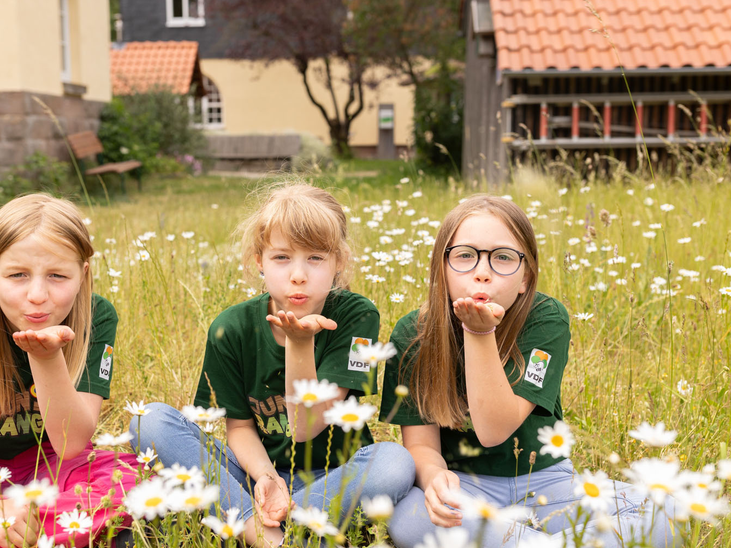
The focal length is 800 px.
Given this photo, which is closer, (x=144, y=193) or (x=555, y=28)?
(x=555, y=28)

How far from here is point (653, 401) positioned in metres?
2.42

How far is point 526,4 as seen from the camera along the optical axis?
30.7ft

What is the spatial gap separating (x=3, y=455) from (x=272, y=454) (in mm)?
738

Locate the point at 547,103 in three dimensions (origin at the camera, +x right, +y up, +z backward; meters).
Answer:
(1.98, 1.87, -8.94)

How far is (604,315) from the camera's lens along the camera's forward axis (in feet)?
10.4

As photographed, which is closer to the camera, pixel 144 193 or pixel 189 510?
pixel 189 510

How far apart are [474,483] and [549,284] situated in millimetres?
1438

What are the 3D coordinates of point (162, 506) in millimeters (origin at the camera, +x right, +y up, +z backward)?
(-300, -345, -1160)

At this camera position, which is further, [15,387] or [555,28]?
[555,28]

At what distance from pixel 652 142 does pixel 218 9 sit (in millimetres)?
15778

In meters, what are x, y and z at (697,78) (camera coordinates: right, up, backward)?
(3.72, 2.19, -9.34)

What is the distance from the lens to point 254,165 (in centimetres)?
1874

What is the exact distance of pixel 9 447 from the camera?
2.07 m

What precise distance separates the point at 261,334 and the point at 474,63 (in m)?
10.7

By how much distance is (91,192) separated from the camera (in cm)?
1049

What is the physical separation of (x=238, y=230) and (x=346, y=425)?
1.33 metres

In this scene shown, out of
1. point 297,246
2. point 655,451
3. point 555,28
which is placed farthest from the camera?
point 555,28

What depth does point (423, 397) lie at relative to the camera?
2027 millimetres

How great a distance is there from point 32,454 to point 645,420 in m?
1.72

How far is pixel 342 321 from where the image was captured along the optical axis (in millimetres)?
2065

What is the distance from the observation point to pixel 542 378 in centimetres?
193

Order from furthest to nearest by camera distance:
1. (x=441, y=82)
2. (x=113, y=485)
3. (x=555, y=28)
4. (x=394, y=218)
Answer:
(x=441, y=82), (x=555, y=28), (x=394, y=218), (x=113, y=485)
